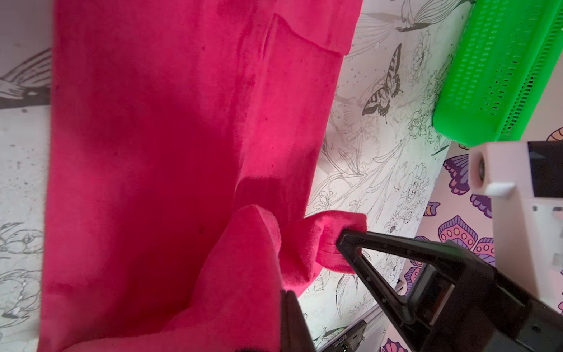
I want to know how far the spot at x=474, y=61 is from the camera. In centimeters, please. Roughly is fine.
Approximately 35 centimeters
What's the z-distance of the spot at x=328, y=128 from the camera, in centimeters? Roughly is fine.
Approximately 24 centimeters
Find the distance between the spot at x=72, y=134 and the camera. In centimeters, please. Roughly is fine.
Approximately 11 centimeters
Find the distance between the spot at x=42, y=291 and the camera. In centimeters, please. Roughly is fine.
Approximately 13 centimeters
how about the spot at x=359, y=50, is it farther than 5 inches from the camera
Yes
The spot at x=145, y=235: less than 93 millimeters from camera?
No
